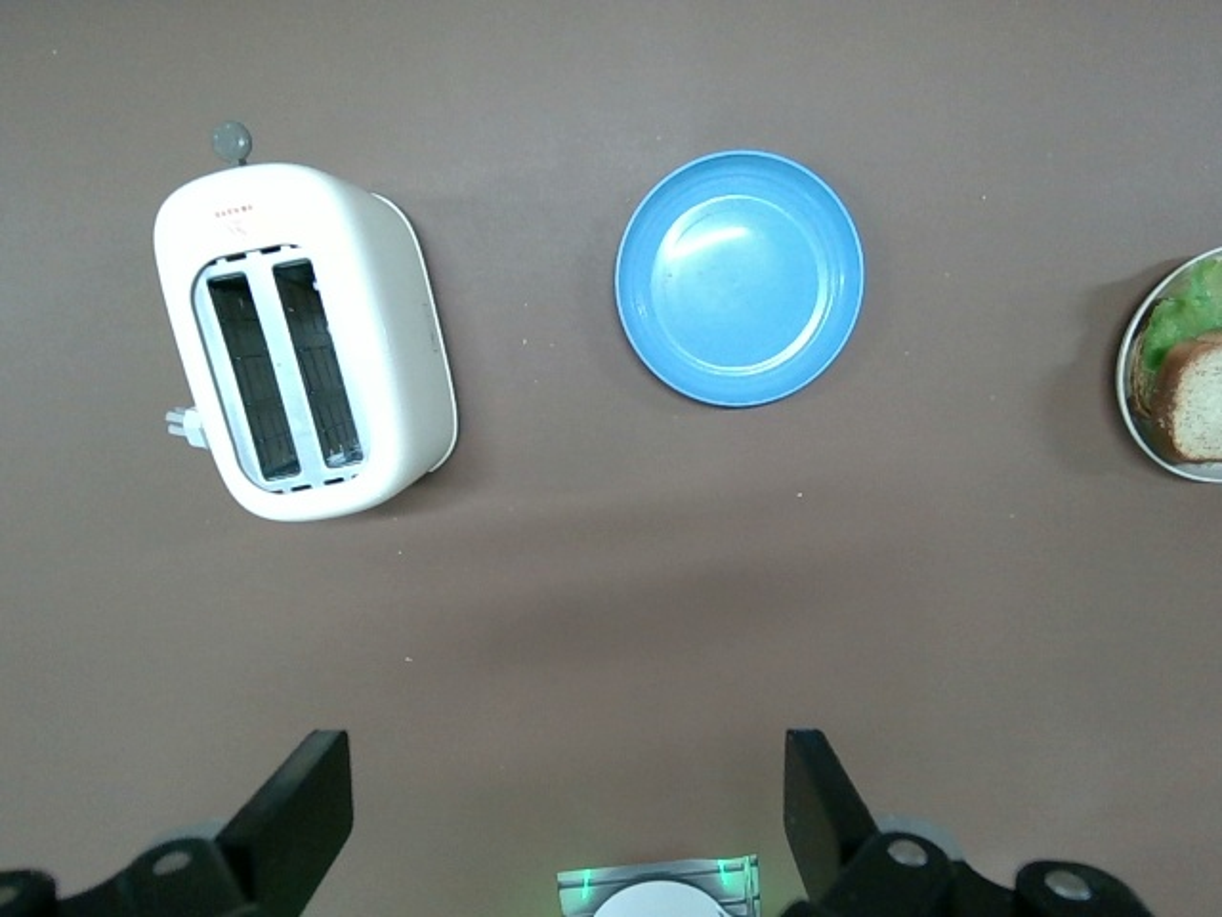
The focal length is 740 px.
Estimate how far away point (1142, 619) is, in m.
0.669
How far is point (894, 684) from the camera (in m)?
0.679
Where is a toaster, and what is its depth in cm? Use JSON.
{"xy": [294, 277], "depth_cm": 48.0}
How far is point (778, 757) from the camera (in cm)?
69.2
